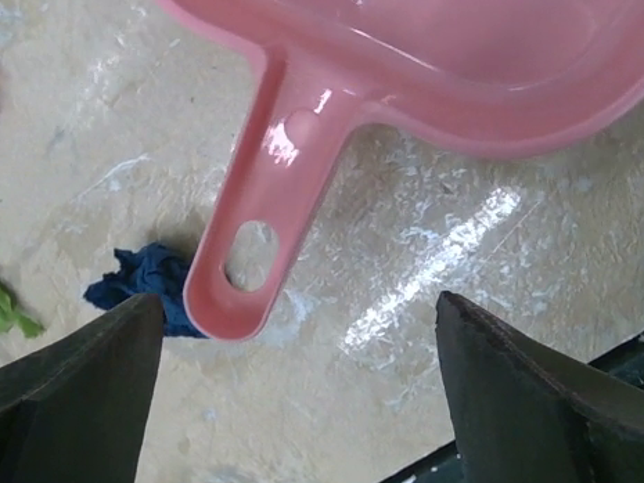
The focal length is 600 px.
[request] how far from the pink dustpan near [475, 20] are the gripper tips right now
[meters] Just the number.
[reply] 0.096
